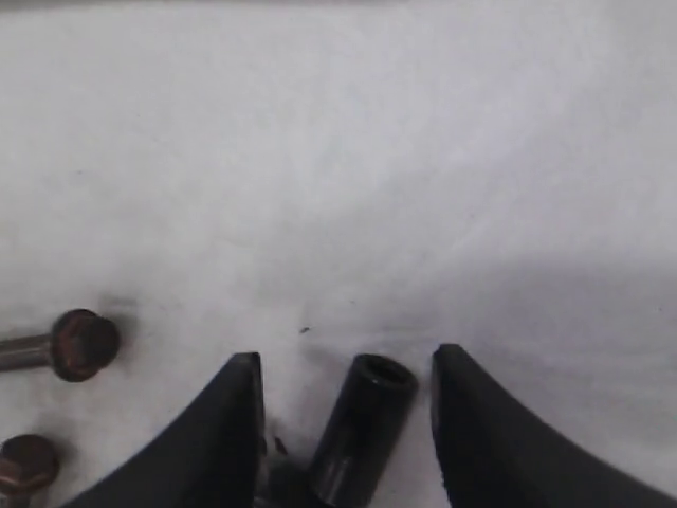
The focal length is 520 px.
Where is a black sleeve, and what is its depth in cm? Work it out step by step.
Position in the image: (365, 429)
Edge pixels: (329, 420), (393, 446)
Apparent span = sqrt((393 - 329)**2 + (446 - 420)**2) = 69 px
Real span ~ 1.8 cm
Distance from the camera = focal length * real span / apparent span = 520 * 1.8 / 69 = 13.6 cm
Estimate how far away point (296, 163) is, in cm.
14.2
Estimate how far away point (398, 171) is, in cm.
13.6
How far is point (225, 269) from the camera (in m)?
0.147
